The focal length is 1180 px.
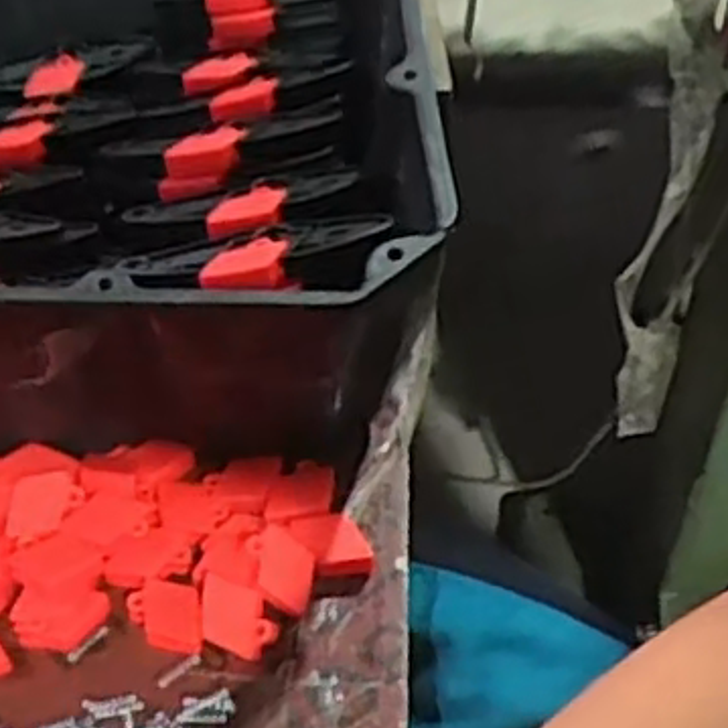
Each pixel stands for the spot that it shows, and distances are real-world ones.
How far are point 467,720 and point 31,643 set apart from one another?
20.3 cm

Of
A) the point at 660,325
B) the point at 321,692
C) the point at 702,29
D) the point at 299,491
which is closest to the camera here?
the point at 321,692

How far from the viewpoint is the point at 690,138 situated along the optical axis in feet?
2.965

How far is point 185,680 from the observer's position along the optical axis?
1.712ft

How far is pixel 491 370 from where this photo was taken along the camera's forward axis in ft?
6.256

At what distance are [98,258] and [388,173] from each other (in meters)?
0.154

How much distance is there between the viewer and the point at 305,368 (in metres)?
0.544

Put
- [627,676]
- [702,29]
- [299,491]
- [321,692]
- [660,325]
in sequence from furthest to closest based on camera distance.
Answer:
[660,325] > [702,29] > [299,491] > [321,692] > [627,676]

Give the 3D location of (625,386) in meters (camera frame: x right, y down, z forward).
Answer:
(0.228, 0.023, 1.079)

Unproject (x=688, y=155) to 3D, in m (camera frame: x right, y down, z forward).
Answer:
(0.230, -0.146, 0.906)

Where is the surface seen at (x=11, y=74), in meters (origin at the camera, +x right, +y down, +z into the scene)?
(-0.242, -0.197, 0.816)

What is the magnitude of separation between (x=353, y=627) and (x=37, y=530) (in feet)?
0.524

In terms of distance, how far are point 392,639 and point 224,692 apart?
8.1cm

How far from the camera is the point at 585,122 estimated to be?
1931mm

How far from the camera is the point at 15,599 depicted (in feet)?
1.788

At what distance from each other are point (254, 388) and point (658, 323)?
50.8 cm

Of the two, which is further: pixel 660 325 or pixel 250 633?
pixel 660 325

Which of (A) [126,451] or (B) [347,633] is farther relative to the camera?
(A) [126,451]

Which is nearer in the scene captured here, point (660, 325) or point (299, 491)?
point (299, 491)

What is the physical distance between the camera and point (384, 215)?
1.860ft

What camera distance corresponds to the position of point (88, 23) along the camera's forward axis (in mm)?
907

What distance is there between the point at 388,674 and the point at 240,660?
0.221 feet

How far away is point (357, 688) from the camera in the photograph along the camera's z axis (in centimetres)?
52.0
